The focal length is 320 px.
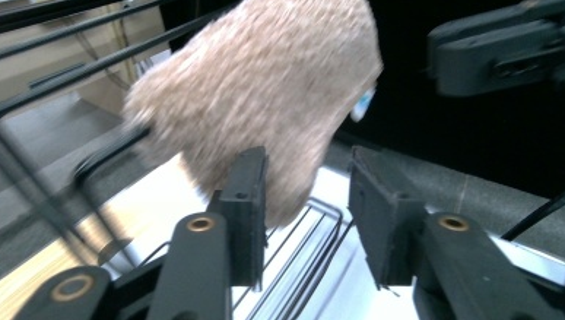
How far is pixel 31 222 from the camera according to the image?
3.671 feet

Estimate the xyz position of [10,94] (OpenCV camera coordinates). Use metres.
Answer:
(-0.928, -0.224, 1.043)

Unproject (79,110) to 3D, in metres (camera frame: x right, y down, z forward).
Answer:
(-1.095, -0.268, 1.662)

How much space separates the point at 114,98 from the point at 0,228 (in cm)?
70.6

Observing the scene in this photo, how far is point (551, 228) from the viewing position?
1166 millimetres

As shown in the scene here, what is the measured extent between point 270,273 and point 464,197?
1076 millimetres

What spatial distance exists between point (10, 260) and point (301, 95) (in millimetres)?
1307

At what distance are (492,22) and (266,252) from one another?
29.5 centimetres

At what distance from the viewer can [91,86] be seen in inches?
61.74

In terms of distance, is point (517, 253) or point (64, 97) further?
point (64, 97)

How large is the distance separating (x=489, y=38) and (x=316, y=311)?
0.272 m

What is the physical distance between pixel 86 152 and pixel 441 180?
59.77 inches

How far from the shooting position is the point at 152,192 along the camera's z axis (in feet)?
1.458

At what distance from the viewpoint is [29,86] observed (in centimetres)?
108.0

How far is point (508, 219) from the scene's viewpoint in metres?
1.097

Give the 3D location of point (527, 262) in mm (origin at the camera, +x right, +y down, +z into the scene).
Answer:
(259, 108, 340)

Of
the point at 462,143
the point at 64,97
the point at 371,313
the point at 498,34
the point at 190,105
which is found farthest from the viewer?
the point at 64,97

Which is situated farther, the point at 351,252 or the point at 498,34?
the point at 351,252

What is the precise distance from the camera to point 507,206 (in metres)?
1.139

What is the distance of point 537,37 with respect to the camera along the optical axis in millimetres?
120

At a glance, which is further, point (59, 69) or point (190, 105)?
point (59, 69)

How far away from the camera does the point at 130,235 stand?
0.384 metres

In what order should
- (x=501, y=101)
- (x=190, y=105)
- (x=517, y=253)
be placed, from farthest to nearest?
(x=501, y=101) → (x=517, y=253) → (x=190, y=105)
